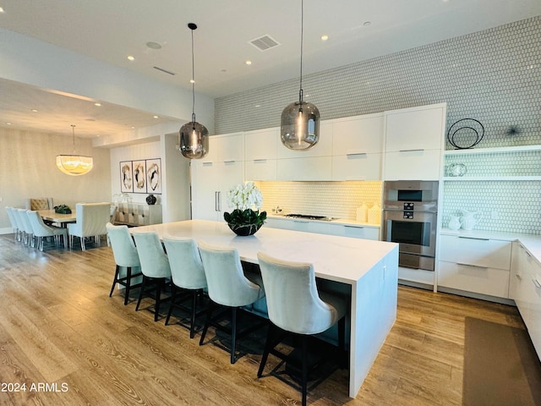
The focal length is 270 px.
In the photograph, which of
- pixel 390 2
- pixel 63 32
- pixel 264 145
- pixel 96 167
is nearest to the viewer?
pixel 390 2

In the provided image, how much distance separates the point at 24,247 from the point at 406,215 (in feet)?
26.6

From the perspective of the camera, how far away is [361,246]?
2.57 m

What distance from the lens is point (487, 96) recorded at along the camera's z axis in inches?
138

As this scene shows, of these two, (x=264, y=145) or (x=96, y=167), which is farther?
(x=96, y=167)

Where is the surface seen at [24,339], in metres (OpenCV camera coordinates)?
(-2.34, 1.30, 2.54)

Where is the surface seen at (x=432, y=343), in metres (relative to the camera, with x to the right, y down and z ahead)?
(1.50, 1.31, 2.48)

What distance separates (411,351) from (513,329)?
4.14ft

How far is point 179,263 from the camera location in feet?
8.24

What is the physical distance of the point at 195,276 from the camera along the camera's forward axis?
8.21 ft

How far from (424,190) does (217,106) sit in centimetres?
496

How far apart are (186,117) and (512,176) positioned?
18.8 ft

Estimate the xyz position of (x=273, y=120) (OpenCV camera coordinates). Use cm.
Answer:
(6, -170, 553)

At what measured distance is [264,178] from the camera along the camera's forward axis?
5191mm

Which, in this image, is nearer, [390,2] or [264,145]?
[390,2]

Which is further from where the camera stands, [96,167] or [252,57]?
[96,167]

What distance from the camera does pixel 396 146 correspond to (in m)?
3.73

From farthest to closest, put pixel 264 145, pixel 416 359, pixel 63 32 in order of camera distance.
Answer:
pixel 264 145 → pixel 63 32 → pixel 416 359

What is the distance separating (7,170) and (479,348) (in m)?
11.2

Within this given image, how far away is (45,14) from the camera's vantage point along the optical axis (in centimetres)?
321

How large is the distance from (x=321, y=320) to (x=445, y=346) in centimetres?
150

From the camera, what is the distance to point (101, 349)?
7.86 ft

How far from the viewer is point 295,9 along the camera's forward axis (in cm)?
312
